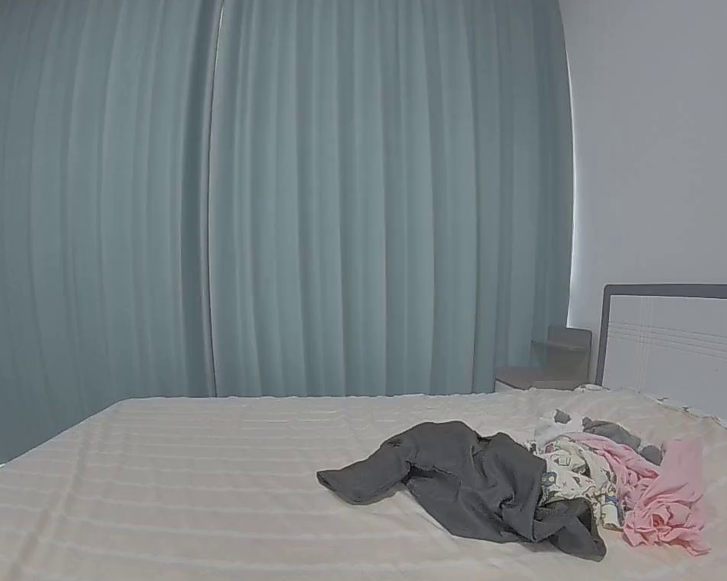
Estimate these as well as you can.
what's the real distance point (556, 180) to point (352, 82)
Give it in m. Just the number. 1.04
what's the real distance point (110, 331) to point (597, 266)
Give it in m. Just the number. 2.19
what's the real distance point (294, 402) to point (479, 442)
Give it in m. Just the number. 0.78
At what distance from the camera does point (352, 82) appear? Give it in m. Just the number. 1.76
At what distance from the camera does point (597, 266) appear? Give it in m. Just the number. 1.62
Which is further off, point (361, 272) or point (294, 402)? point (361, 272)
